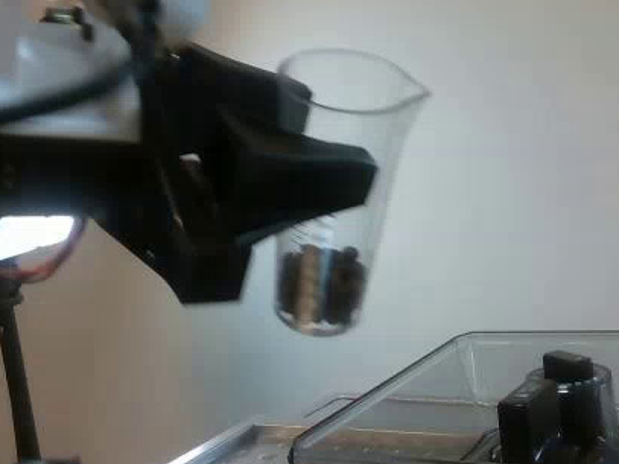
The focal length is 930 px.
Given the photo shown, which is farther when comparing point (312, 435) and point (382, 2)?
point (382, 2)

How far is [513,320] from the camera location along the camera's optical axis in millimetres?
1171

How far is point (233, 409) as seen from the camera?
4.671ft

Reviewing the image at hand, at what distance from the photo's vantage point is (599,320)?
1114 mm

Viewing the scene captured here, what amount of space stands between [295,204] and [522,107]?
0.860 metres

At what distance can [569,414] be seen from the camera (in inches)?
13.63

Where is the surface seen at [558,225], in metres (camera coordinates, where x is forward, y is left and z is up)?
(1.130, -0.305, 0.008)

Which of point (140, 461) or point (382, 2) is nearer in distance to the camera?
point (382, 2)

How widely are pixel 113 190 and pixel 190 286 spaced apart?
0.047m

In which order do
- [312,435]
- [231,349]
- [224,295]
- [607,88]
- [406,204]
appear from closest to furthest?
[224,295] < [312,435] < [607,88] < [406,204] < [231,349]

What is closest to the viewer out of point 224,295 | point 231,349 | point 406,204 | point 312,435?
point 224,295

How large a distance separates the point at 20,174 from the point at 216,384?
1172mm

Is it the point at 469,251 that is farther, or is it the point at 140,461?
the point at 140,461

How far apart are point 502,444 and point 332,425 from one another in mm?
63

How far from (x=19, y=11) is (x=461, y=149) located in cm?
93.4

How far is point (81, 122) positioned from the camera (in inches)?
11.66

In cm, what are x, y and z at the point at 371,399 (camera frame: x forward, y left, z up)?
(37.2, -2.5, -6.8)

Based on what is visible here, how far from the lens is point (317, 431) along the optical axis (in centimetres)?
33.3

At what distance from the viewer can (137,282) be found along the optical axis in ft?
4.882

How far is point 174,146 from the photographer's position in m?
0.302

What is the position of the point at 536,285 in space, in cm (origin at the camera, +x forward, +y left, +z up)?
(115.1, -28.4, -6.6)

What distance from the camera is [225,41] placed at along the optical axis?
1.335 meters

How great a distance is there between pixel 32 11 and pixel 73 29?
0.015 m
